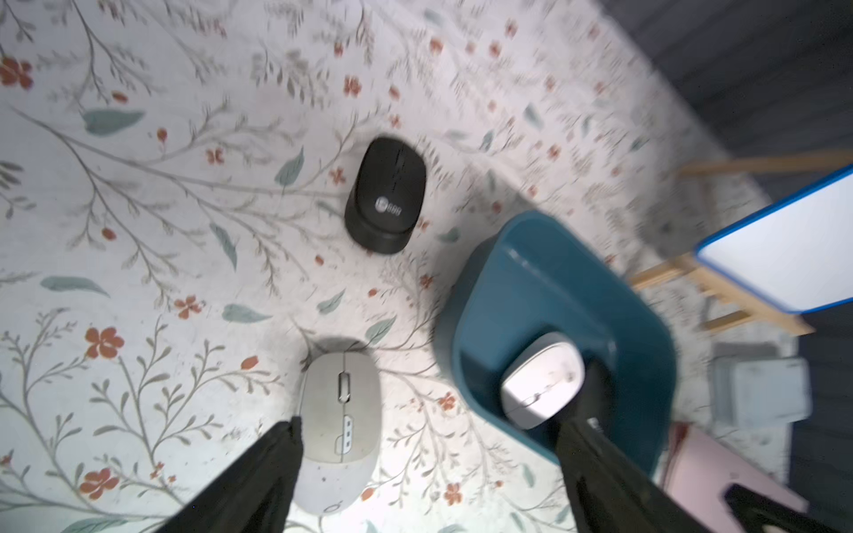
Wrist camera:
Measured at the fingertips, my distance to the black mouse at (386,196) is 0.176 meters.
The along-axis distance from the fingertips to the grey-white mouse at (342,391) works out to 0.087 meters.
Relative to the jaws, the side-to-side position of the grey-white mouse at (342,391) is 0.059 meters left.
